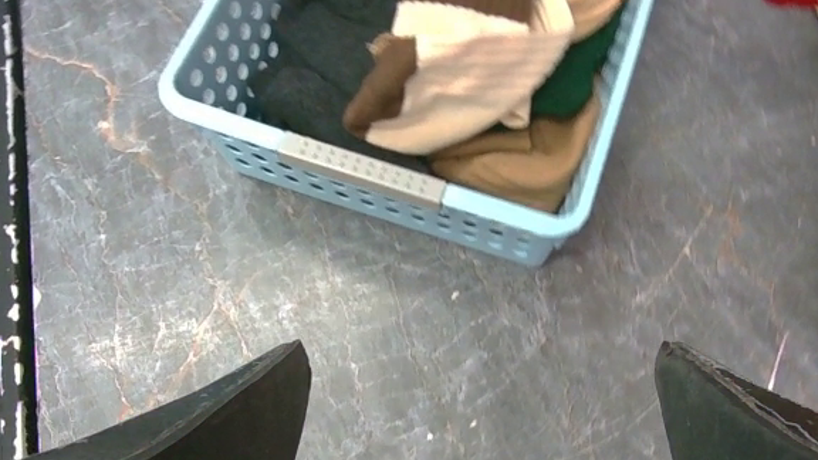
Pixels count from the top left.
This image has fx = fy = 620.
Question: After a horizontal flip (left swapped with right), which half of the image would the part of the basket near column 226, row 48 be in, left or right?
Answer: right

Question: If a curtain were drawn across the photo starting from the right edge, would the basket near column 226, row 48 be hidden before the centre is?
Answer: no

